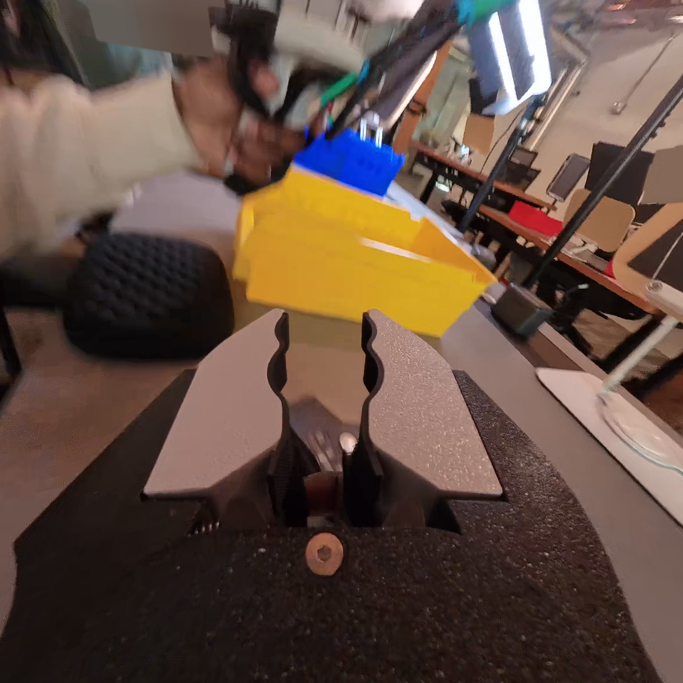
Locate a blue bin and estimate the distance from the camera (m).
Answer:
[353, 163], 0.813 m

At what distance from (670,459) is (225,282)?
555mm

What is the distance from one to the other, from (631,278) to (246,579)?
0.531m

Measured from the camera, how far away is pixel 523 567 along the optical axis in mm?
55

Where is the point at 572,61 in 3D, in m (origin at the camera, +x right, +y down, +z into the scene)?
(3.152, -3.877, 4.424)

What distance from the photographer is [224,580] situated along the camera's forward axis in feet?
0.155

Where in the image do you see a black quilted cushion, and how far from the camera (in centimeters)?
(147, 294), 26.2 centimeters

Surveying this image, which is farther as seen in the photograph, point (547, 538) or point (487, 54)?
point (487, 54)

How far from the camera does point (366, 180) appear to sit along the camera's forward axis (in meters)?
0.832

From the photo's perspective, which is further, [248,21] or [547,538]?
[248,21]

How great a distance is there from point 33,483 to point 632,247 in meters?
0.619

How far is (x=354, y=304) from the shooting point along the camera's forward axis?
0.374 m

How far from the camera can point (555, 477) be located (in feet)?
0.226

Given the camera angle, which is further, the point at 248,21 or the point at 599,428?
the point at 599,428

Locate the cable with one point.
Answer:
[411,56]

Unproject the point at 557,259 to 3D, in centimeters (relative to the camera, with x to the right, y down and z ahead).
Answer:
(115.9, -45.5, 177.1)

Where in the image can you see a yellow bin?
(344, 278)

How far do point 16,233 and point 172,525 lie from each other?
339 mm

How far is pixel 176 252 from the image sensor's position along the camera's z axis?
325 millimetres

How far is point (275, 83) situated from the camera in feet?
0.643

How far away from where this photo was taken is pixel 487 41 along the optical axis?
0.829 meters
